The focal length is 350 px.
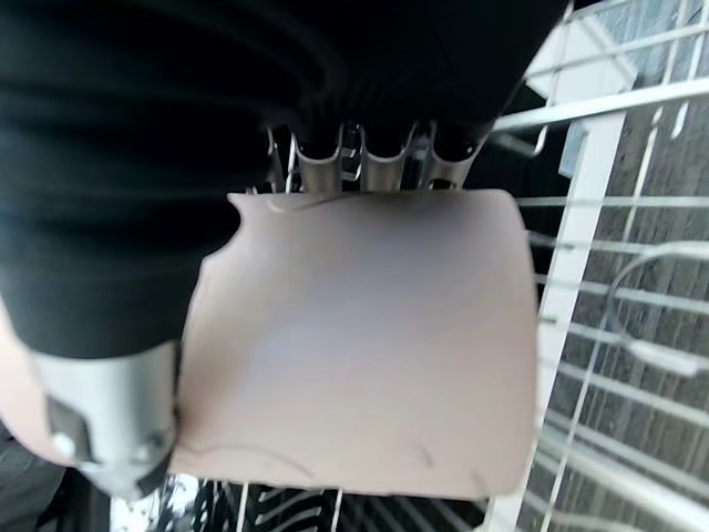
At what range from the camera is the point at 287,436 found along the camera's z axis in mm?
87

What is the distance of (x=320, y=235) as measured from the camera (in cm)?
9.2

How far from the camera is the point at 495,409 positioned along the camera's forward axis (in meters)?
0.084

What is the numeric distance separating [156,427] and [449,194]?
0.089 meters

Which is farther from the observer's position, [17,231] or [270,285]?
[270,285]

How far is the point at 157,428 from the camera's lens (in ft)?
0.249

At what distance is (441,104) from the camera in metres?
0.065

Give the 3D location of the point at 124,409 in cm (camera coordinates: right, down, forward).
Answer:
(-4.2, 2.5, 6.9)

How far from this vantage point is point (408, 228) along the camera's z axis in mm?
91

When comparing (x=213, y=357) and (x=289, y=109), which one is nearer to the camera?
(x=289, y=109)

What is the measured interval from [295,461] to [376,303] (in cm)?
4.4

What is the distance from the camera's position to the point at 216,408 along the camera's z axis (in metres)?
0.089

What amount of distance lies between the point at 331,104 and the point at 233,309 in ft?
0.178

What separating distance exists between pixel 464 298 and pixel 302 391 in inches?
1.81

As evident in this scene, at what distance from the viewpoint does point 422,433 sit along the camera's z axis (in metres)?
0.084

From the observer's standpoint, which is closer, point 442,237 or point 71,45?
point 71,45

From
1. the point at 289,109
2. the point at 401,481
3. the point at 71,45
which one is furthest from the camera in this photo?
the point at 401,481

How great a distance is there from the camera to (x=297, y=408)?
0.283 ft

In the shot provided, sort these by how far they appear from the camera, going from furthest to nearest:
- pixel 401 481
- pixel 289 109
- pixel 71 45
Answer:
pixel 401 481
pixel 289 109
pixel 71 45

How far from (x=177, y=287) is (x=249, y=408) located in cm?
4.1

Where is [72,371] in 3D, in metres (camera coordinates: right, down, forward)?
(-0.047, 0.016, 0.062)

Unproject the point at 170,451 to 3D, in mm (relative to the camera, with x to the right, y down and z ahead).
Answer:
(-39, 40, 82)

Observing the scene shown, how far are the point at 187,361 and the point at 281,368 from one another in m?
0.025
